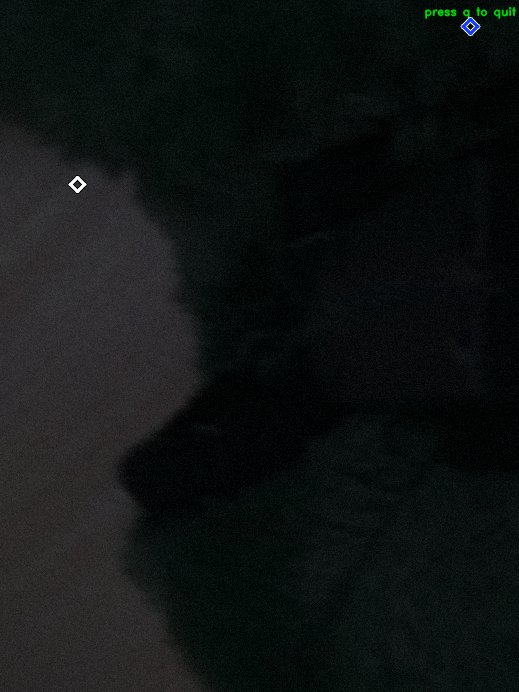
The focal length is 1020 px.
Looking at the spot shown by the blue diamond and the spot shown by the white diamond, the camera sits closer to the spot shown by the blue diamond.
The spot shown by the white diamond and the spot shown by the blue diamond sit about 0.081m from each other.
